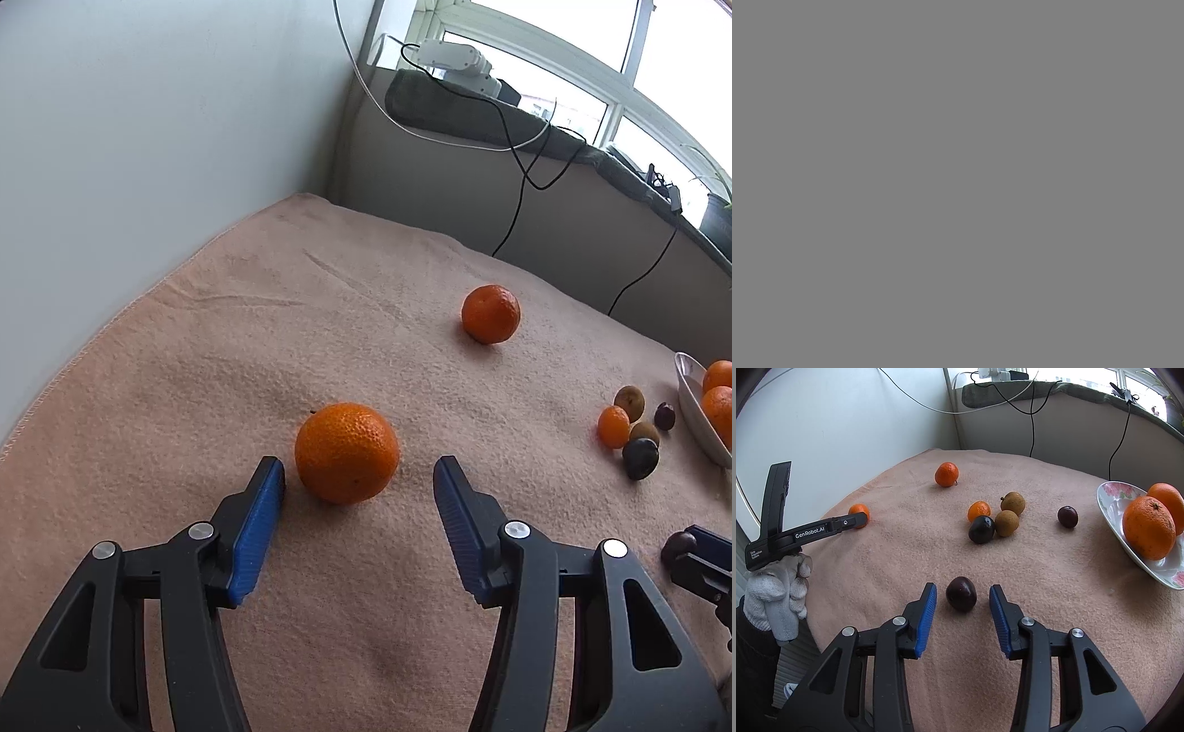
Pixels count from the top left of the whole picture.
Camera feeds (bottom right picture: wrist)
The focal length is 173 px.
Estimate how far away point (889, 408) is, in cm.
29.8
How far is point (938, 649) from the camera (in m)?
0.105
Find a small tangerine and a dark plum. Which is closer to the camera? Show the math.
Small tangerine: at (979, 511), depth ≈ 18.0 cm
Dark plum: at (961, 598), depth ≈ 11.6 cm
Comparison: 11.6 < 18.0
Answer: dark plum
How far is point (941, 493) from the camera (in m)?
0.258
